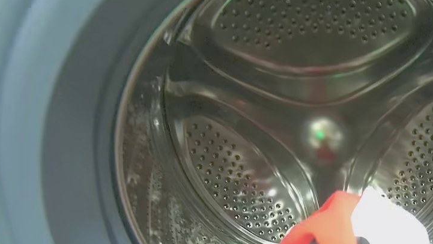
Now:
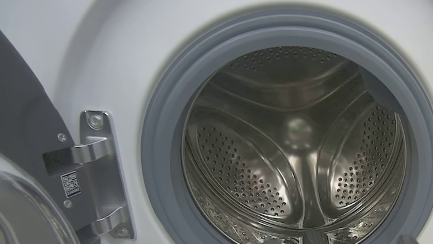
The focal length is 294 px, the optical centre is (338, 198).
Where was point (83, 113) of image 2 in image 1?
out of view
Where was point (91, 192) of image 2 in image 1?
out of view
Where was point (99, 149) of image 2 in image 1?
out of view
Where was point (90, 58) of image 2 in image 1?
out of view
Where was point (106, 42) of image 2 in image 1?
out of view
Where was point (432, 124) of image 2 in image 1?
out of view
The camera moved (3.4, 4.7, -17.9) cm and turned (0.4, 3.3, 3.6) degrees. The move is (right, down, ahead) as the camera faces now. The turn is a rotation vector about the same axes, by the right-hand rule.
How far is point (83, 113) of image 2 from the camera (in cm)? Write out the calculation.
In image 1: out of view, so can't triangulate
Depth by eye ~ 26.0 cm
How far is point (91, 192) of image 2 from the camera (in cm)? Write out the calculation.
In image 1: out of view, so can't triangulate
Depth by eye ~ 26.3 cm
